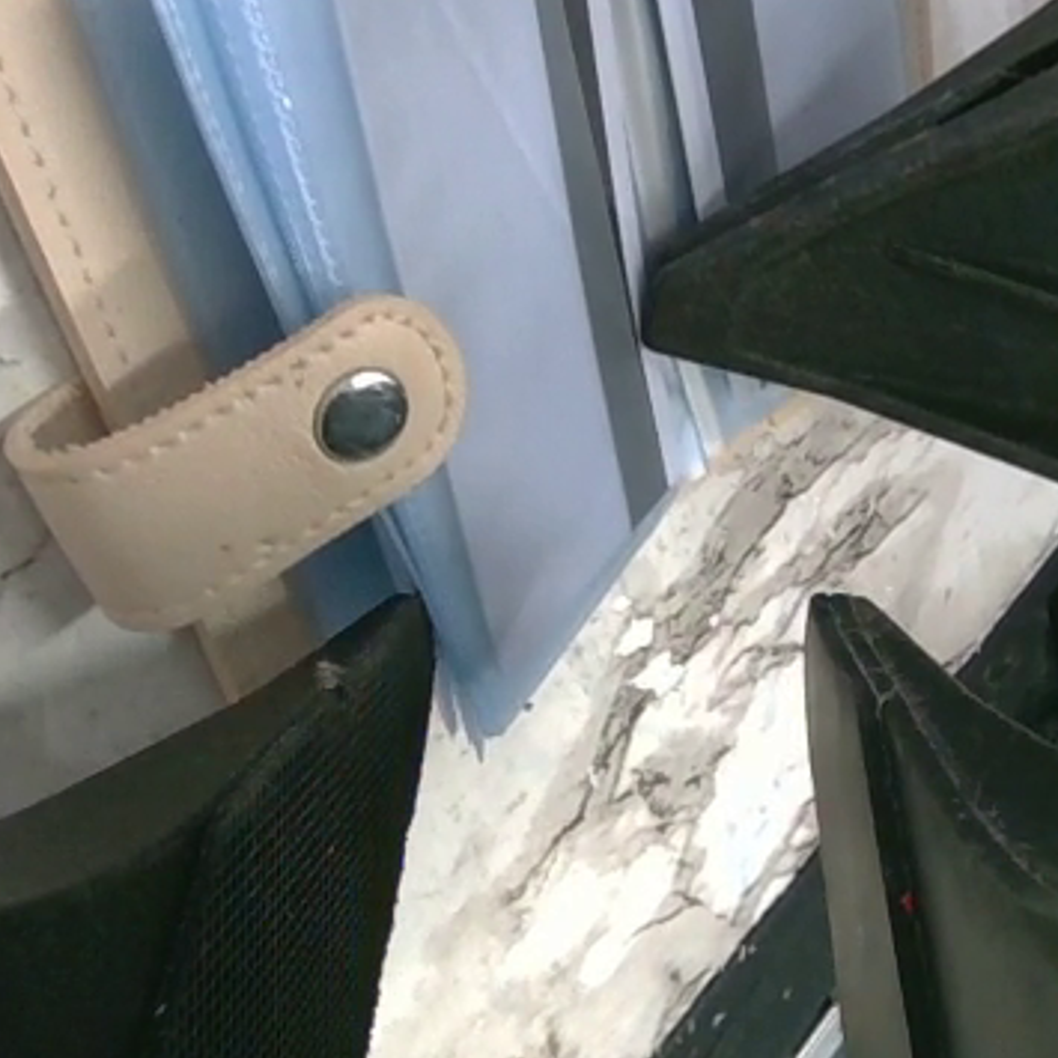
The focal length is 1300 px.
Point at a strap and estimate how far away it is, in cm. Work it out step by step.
Position in the image: (189, 502)
Opposite edges: (62, 545), (440, 323)
Span in the image = √((440 − 62)² + (545 − 323)²) = 438 px
Physical span ≈ 4.2 cm
Distance from the camera = focal length × physical span / span in the image = 1300 × 4.2 / 438 = 12.5 cm
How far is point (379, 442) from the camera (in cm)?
13.3
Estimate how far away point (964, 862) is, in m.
0.074
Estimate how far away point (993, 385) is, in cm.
18.5
